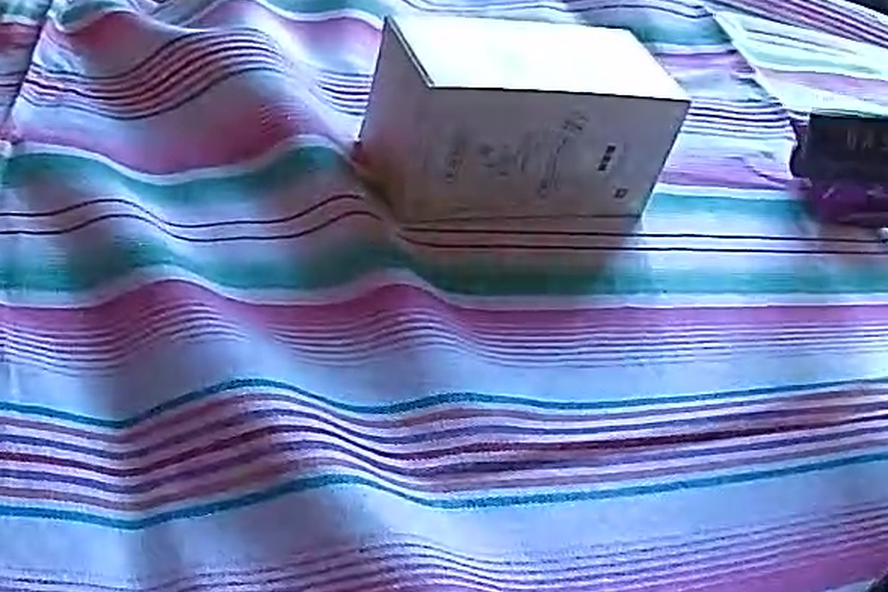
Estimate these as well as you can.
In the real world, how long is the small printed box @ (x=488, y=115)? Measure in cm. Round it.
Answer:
Roughly 11 centimeters.
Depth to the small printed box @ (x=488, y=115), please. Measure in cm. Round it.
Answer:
The small printed box @ (x=488, y=115) sits about 27 centimeters away.
